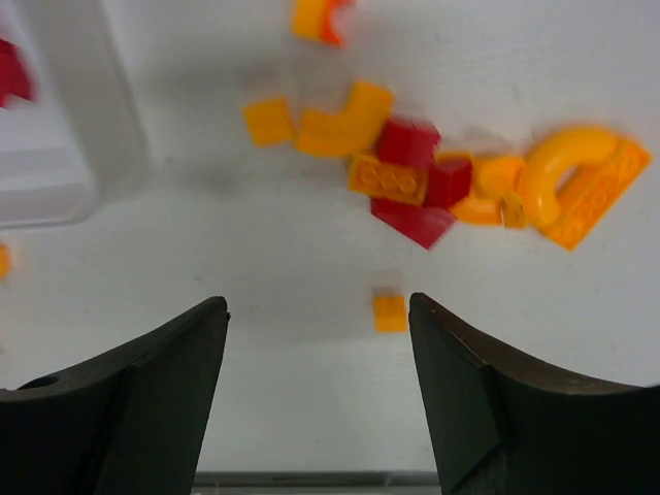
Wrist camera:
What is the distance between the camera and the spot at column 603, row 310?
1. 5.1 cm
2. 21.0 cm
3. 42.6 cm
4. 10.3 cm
2
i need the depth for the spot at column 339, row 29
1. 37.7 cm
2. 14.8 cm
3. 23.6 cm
2
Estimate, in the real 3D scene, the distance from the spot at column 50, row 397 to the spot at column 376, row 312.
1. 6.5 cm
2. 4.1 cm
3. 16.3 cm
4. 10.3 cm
3
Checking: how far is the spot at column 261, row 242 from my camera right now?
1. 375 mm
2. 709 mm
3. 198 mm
3
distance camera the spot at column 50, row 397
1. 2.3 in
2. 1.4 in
1
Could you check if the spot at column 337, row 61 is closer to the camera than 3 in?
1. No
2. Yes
1
